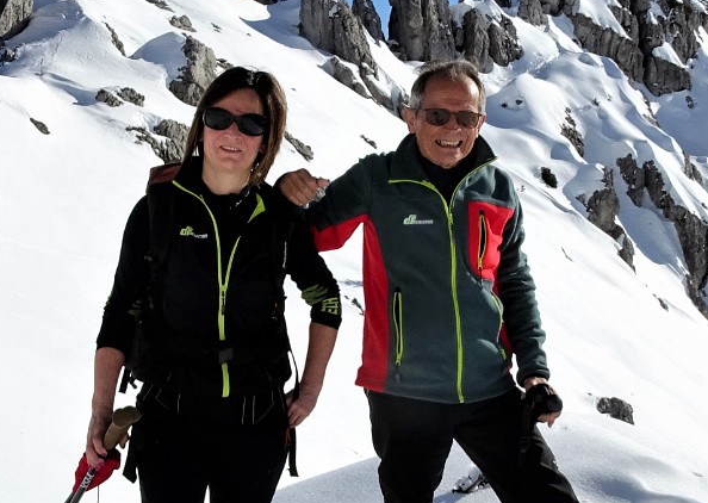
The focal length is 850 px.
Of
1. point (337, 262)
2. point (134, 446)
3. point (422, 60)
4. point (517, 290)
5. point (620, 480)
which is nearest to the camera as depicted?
point (134, 446)

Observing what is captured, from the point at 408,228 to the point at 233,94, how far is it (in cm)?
104

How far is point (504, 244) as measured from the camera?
14.0ft

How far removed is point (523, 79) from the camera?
63347mm

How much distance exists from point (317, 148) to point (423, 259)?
3492cm

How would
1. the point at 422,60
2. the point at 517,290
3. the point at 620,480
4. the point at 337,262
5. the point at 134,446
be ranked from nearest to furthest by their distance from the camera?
the point at 134,446 → the point at 517,290 → the point at 620,480 → the point at 337,262 → the point at 422,60

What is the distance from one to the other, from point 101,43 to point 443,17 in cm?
3444

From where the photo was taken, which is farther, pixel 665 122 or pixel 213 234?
pixel 665 122

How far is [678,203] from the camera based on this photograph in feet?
186

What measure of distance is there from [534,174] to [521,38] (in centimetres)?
2103

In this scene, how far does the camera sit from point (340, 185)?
4246 millimetres

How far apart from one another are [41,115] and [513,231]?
27579 mm

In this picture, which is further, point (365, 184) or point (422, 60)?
point (422, 60)

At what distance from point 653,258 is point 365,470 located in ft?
169

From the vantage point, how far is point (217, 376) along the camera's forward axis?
11.9 ft

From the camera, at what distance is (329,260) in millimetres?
26516

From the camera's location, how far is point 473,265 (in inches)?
159

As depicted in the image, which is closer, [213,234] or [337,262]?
[213,234]

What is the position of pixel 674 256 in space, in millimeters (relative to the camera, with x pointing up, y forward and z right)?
(-401, 54460, 19821)

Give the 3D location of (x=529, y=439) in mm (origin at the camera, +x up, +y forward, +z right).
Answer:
(-875, 3965, 810)

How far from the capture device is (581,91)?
2567 inches

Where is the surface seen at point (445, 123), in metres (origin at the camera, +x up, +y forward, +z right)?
(0.59, 4.03, 0.42)

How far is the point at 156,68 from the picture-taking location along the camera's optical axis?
128ft
